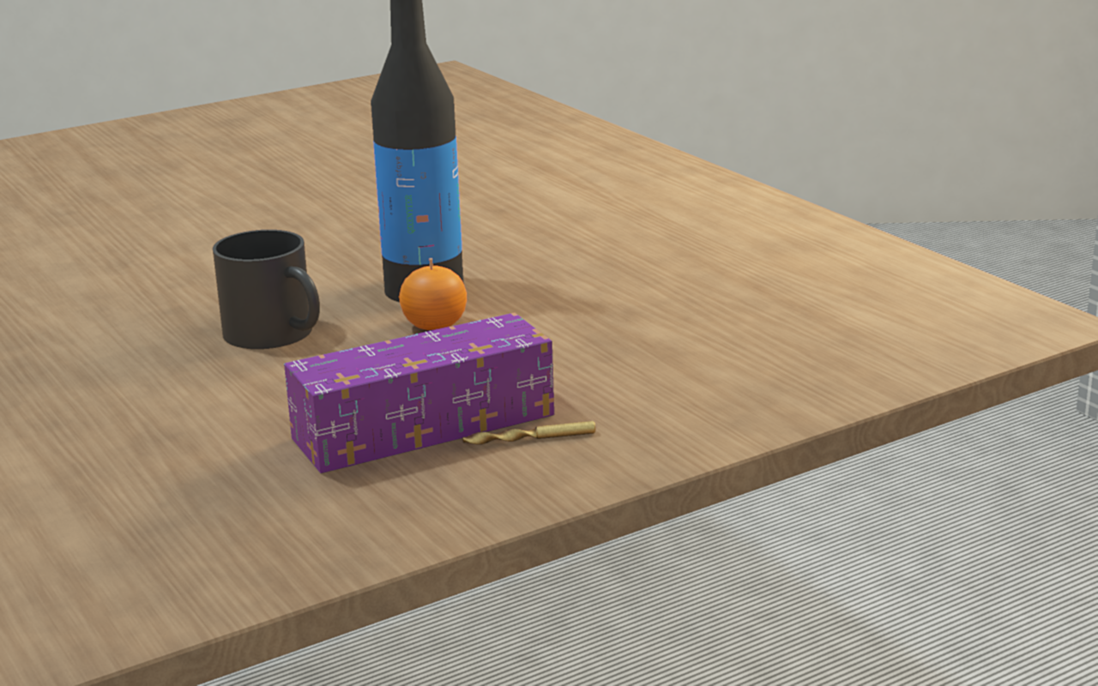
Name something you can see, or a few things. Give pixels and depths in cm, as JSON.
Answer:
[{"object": "mug", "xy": [264, 289], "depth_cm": 143.9}]

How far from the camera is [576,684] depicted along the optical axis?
259.0cm

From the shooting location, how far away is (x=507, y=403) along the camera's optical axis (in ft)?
4.259

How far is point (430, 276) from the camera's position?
1463 millimetres

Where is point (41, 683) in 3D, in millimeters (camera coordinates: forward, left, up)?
(1006, 308, -207)

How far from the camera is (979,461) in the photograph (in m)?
3.225

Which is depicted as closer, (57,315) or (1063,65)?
(57,315)

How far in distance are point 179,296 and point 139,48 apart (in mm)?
2933

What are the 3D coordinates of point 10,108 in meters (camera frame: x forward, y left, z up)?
(4.404, 1.431, 0.624)

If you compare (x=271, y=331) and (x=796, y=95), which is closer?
(x=271, y=331)

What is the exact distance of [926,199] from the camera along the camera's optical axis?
4458 millimetres

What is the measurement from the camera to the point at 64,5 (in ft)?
14.077

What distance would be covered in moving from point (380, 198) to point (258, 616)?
1.818ft

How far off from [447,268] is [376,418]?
32.2cm

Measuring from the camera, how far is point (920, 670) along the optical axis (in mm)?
2600

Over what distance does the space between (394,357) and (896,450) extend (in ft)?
7.113

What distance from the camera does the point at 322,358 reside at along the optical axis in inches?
50.24
